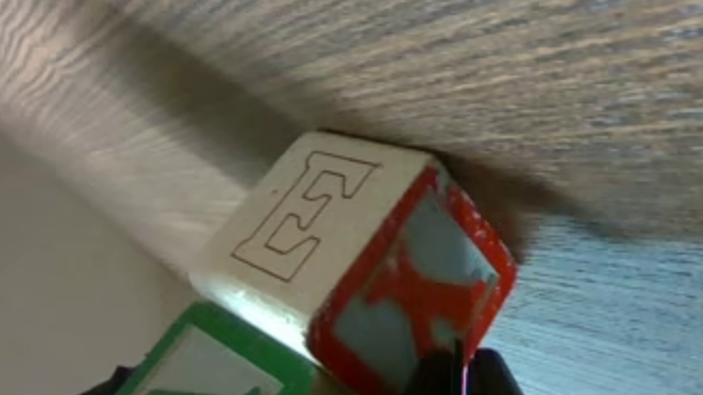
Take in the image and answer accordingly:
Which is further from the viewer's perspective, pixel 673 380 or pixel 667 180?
pixel 673 380

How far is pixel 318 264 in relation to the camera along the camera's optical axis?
9.2 cm

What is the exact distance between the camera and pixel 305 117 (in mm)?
115

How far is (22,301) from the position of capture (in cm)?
64.3

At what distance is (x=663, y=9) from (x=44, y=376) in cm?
68.1

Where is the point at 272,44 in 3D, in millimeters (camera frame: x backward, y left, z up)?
(-99, 11, 21)

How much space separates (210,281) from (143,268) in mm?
607

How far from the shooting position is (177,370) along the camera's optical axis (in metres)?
0.10

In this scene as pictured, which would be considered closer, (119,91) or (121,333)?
(119,91)

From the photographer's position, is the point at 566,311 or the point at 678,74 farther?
the point at 566,311

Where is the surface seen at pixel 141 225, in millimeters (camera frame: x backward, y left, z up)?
(-479, 132, -16)

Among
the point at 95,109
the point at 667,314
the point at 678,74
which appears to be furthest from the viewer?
the point at 95,109

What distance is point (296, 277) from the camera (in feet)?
0.30

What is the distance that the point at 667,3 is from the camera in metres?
0.05

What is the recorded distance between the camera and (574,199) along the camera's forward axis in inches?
3.15

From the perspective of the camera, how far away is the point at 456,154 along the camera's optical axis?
90mm

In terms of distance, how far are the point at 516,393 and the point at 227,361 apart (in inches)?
1.51

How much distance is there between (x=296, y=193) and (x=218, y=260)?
0.01m

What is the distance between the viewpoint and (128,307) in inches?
26.91

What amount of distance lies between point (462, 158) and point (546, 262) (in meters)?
0.02

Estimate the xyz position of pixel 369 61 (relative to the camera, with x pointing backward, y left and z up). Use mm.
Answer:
(-84, -2, 17)

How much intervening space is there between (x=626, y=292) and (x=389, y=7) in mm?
51

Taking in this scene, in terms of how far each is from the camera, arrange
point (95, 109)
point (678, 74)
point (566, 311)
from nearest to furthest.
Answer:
point (678, 74) < point (566, 311) < point (95, 109)
